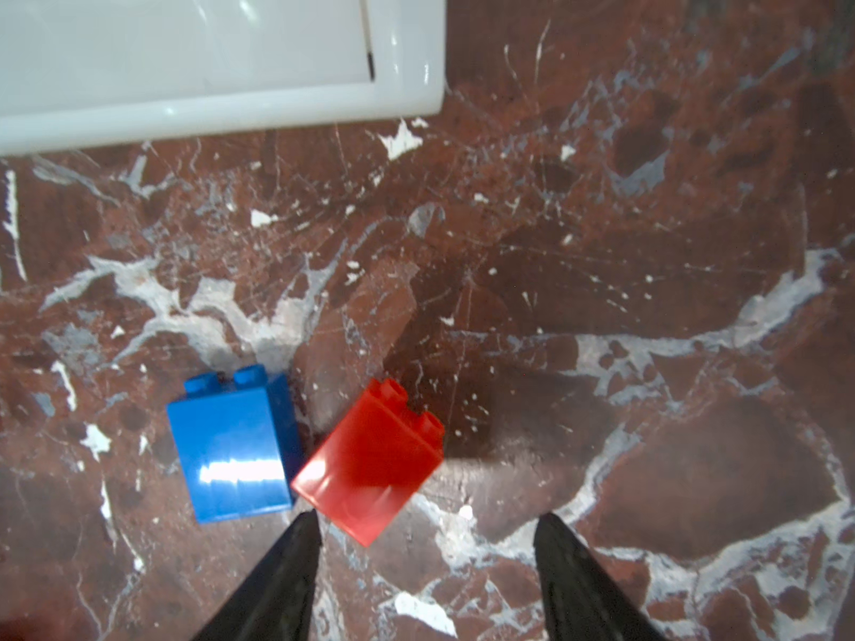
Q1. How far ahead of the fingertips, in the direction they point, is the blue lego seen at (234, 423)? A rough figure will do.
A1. Approximately 2 cm.

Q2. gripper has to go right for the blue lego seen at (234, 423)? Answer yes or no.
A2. No.

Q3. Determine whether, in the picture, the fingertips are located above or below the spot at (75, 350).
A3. Below.

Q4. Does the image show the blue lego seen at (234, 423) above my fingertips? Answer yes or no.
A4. Yes.

